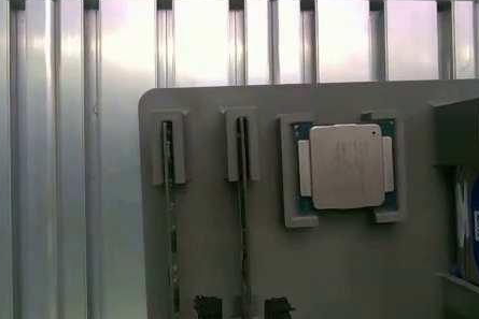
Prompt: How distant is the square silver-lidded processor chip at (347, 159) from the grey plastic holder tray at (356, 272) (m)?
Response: My estimate is 0.063 metres.

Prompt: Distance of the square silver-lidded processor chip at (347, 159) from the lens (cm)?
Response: Looks like 21.5 centimetres.

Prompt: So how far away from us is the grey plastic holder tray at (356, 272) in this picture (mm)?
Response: Looks like 228 millimetres.

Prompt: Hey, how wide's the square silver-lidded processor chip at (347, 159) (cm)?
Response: 3.7 centimetres

